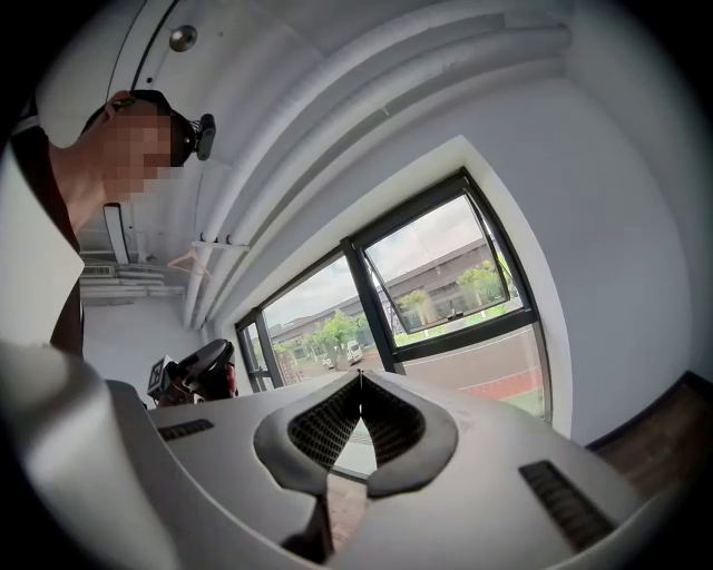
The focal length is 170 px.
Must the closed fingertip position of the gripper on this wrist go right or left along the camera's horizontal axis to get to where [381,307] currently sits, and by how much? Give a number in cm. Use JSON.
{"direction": "right", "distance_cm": 15.6}

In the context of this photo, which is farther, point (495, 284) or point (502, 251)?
point (495, 284)

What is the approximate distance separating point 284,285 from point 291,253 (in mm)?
645

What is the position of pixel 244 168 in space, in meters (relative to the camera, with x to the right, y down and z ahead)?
(-0.556, -0.581, 0.618)

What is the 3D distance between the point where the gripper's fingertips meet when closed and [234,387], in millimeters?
277

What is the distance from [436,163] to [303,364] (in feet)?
6.783

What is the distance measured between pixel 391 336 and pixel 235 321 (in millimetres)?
2526

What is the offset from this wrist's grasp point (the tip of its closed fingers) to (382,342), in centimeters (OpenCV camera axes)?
(15.9, 30.1, 95.5)

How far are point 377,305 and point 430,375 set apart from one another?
625 mm

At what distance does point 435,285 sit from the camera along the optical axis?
112.3 centimetres

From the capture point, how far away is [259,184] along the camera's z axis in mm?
807

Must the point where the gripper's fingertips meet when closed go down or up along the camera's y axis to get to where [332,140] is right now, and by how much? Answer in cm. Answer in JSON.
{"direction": "up", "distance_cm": 76.3}

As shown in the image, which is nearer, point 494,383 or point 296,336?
point 494,383

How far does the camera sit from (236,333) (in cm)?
246.6

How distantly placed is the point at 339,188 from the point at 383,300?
31.35 inches

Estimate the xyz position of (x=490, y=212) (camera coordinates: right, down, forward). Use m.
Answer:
(0.703, -0.409, 0.719)

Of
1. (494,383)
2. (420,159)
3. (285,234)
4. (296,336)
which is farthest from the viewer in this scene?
(296,336)

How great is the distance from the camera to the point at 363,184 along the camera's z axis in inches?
32.53

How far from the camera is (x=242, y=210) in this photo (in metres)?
0.929

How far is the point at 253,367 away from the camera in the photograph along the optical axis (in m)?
2.348

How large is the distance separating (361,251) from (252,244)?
905 millimetres

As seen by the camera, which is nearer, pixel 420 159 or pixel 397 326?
pixel 420 159

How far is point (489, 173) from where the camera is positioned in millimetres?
528

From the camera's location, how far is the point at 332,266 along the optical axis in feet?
4.646

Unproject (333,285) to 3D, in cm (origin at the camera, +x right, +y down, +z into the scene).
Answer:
(-22.0, -2.3, 142.7)

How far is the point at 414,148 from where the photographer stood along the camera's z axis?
668 millimetres

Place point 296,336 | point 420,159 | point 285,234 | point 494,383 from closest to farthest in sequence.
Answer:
1. point 420,159
2. point 494,383
3. point 285,234
4. point 296,336
